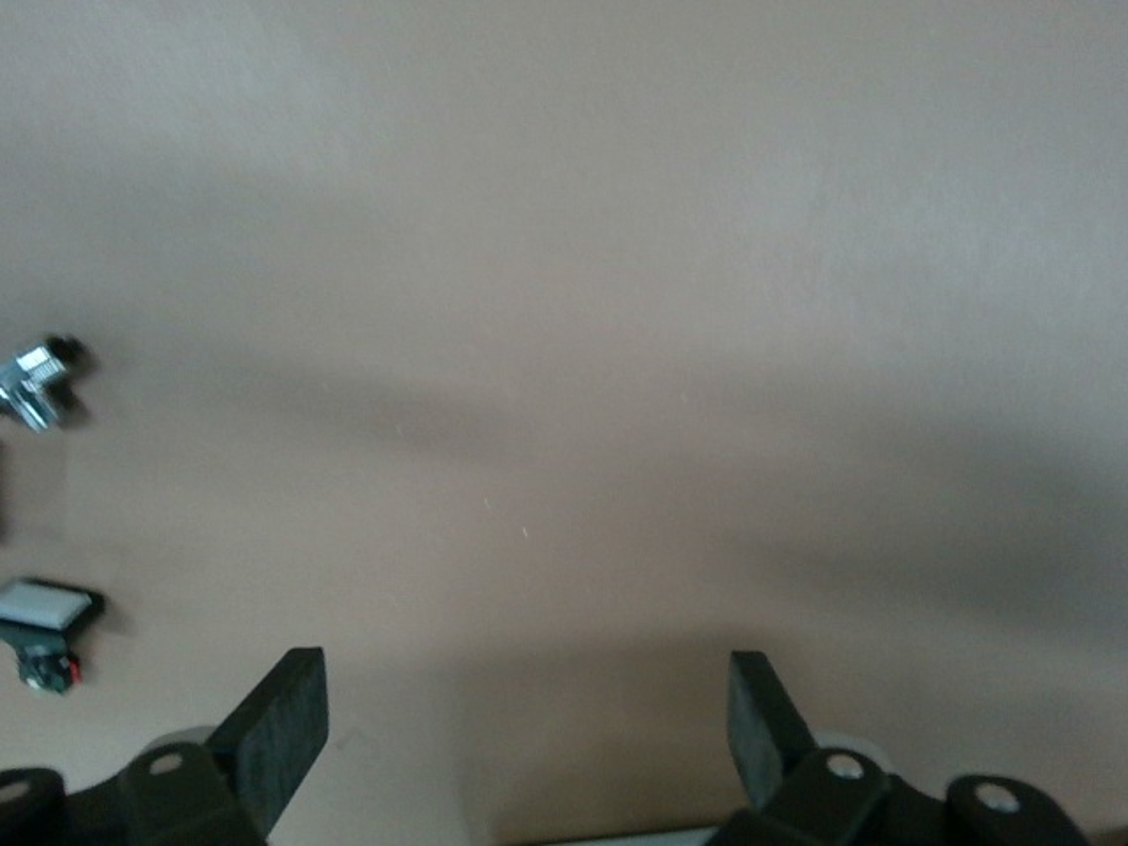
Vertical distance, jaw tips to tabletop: 7.7 inches
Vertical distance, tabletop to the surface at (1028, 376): 0.0 inches
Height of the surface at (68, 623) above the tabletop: 0.9 inches
